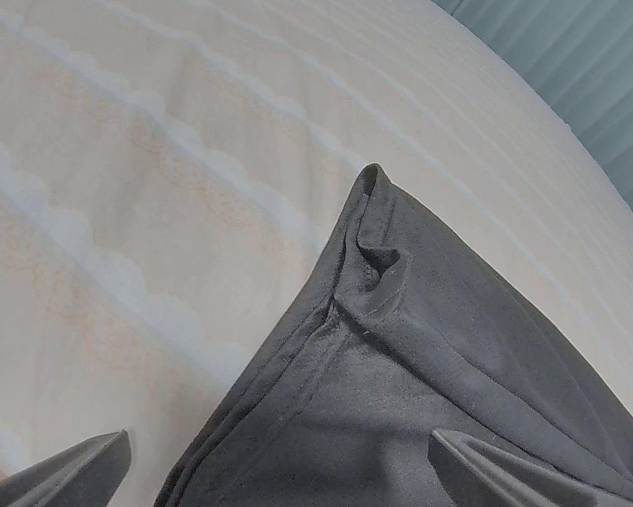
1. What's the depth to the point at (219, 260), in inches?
Roughly 5.3 in
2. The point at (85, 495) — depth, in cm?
Roughly 5.4 cm
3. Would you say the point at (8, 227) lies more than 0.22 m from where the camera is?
No
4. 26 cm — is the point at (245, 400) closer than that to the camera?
Yes
